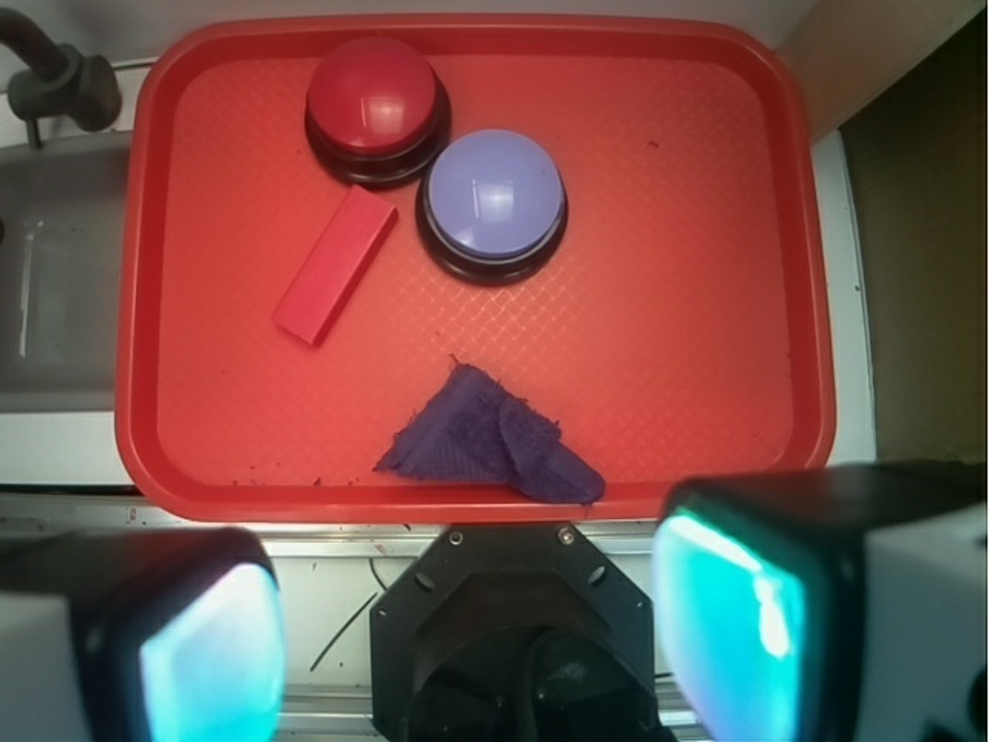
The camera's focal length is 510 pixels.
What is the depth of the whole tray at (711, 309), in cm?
31.3
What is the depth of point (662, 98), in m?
0.33
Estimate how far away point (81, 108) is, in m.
0.31
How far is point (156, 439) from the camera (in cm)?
30.0
